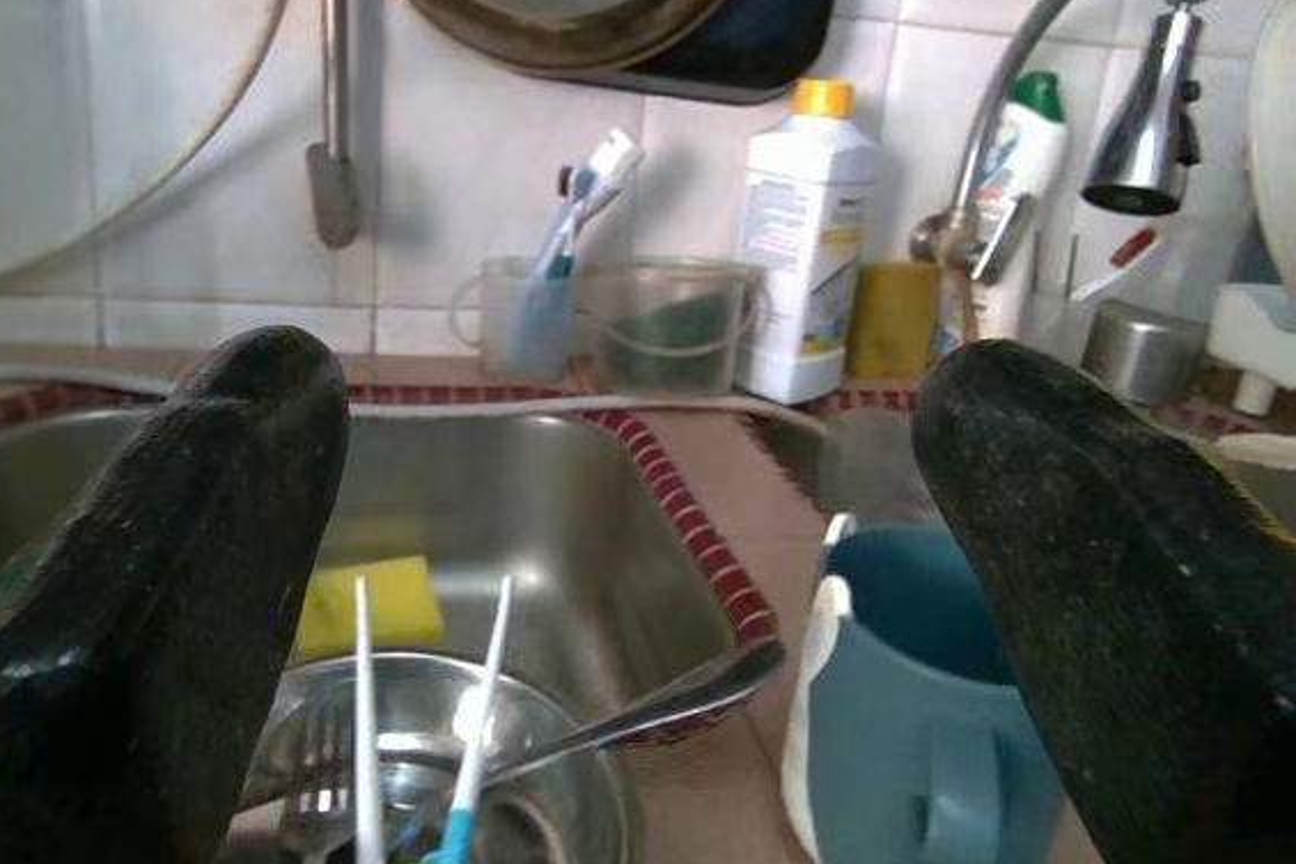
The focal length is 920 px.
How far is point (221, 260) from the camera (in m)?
0.658
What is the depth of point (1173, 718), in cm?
6.4
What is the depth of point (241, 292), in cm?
66.8
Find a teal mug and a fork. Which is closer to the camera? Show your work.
Teal mug: pixel (916, 764), depth ≈ 24.3 cm
Fork: pixel (319, 807), depth ≈ 27.6 cm
Comparison: 24.3 < 27.6
Answer: teal mug
